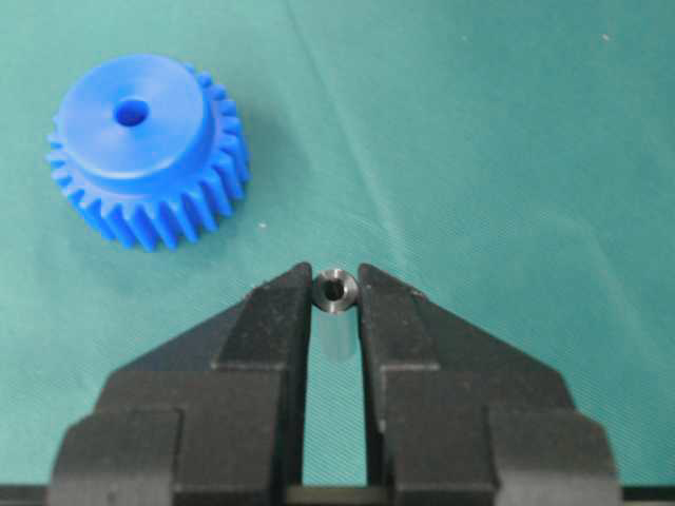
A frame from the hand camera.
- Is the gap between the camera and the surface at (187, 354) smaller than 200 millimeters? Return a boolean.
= True
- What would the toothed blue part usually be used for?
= A gear is normally used to pass turning motion from one part of a machine to another.
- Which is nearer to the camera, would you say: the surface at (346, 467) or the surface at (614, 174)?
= surface at (346, 467)
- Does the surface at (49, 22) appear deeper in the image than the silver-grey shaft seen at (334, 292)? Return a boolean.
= True
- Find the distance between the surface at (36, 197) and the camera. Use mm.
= 303
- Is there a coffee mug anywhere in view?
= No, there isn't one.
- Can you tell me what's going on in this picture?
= Dark gripper fingers are holding a small silvery cylindrical piece above a green surface, with a blue toothed gear lying off to the upper left.
